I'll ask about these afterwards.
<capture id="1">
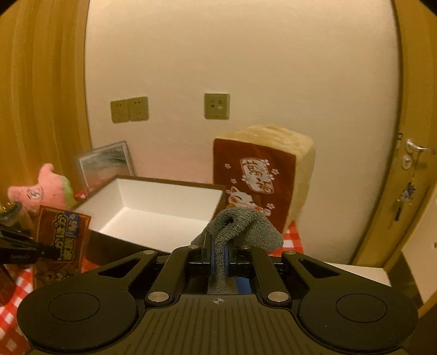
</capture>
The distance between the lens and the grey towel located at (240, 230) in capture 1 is 4.7 in.
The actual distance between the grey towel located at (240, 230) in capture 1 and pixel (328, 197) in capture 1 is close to 28.6 in.
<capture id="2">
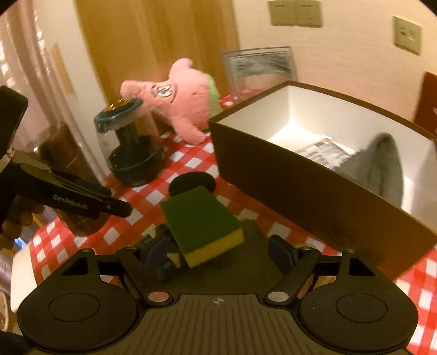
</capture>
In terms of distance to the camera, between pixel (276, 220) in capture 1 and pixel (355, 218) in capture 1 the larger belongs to pixel (355, 218) in capture 1.
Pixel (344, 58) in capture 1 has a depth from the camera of 18.9 in.
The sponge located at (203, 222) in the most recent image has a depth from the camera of 9.0 in.
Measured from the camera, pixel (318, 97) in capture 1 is 22.2 in away.
